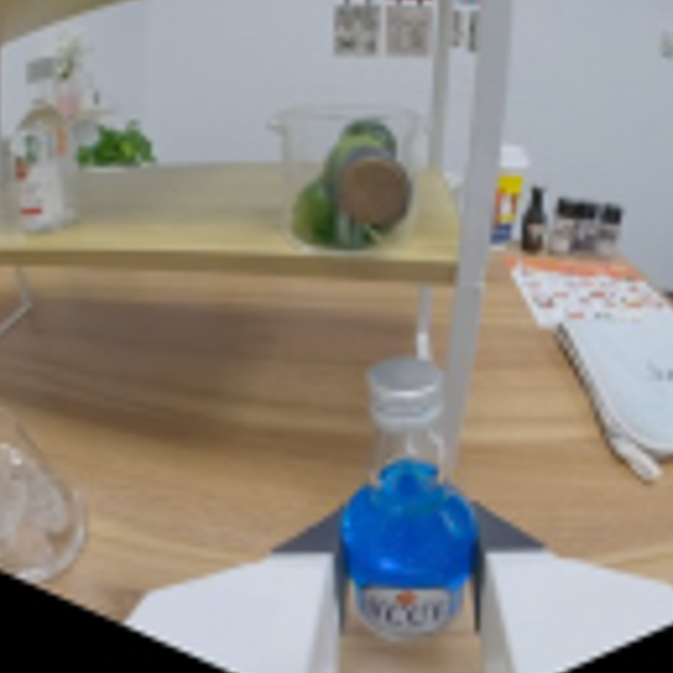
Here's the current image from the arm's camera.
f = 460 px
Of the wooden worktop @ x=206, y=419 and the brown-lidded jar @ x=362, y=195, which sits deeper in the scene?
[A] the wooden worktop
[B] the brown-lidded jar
A
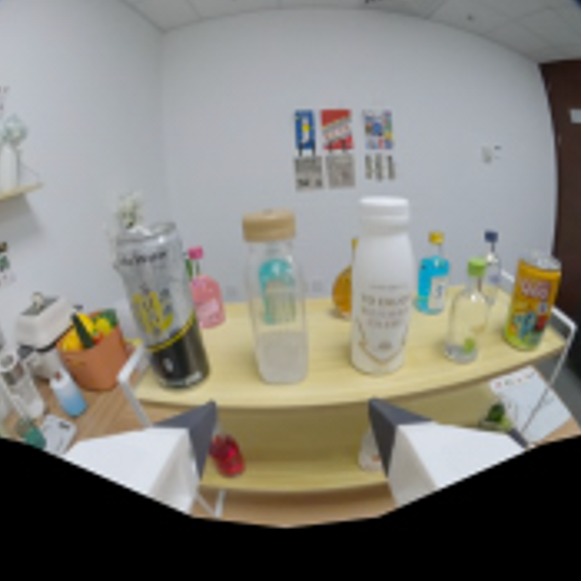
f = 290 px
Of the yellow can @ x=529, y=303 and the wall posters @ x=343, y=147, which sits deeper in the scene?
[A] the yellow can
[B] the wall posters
B
